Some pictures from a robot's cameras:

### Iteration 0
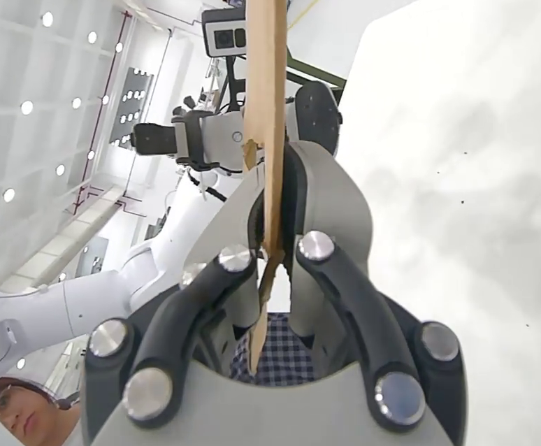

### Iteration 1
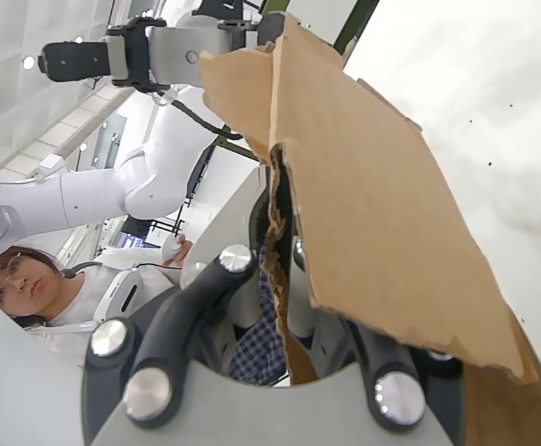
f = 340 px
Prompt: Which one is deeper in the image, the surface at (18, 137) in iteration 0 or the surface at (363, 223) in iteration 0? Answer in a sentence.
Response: Comparing the surface at (363, 223) in iteration 0 with the surface at (18, 137) in iteration 0, the object at greater depth is the surface at (18, 137) in iteration 0.

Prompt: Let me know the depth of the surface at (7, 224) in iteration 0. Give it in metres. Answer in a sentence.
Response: The z-distance from the camera to the surface at (7, 224) in iteration 0 is 5.08 metres.

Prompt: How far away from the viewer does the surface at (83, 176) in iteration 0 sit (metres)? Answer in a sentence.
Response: The surface at (83, 176) in iteration 0 sits 6.44 metres from the camera.

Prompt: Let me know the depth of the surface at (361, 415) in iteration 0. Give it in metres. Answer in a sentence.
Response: The surface at (361, 415) in iteration 0 appears at a camera distance of 0.06 metres.

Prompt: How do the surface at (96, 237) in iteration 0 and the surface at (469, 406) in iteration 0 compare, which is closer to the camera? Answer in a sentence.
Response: The nearer to the camera, of the surface at (96, 237) in iteration 0 and the surface at (469, 406) in iteration 0, is the surface at (469, 406) in iteration 0.

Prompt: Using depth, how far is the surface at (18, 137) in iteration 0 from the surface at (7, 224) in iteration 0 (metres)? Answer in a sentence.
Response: The vector from the surface at (18, 137) in iteration 0 to the surface at (7, 224) in iteration 0 has a length of 1.35 metres.

